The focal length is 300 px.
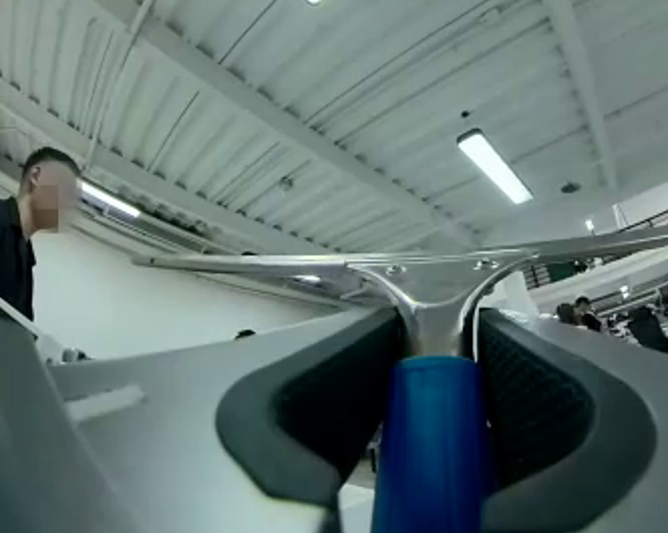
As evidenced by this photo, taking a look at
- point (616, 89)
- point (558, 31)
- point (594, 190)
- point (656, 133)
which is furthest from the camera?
point (594, 190)

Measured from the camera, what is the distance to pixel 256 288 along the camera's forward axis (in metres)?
5.249

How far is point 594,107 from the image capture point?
4.540 ft

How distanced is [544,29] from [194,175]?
132.42 inches

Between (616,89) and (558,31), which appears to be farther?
(616,89)

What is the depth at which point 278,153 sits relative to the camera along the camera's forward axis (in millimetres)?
2626

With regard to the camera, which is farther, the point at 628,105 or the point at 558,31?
the point at 628,105

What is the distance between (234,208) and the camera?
367.8cm

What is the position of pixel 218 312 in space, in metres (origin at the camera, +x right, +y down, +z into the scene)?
(-1.761, 0.735, 4.979)

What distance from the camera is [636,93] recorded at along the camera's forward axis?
1315mm

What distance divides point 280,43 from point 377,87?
68.7cm

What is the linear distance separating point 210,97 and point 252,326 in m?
3.899

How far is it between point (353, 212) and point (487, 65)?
2.298m

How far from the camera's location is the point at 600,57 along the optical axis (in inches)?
45.12

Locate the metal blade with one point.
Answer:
(405, 266)

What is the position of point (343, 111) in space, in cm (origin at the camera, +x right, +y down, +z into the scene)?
(1.4, -110.0, 204.7)

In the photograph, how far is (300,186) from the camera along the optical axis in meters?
3.090

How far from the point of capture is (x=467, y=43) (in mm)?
1331
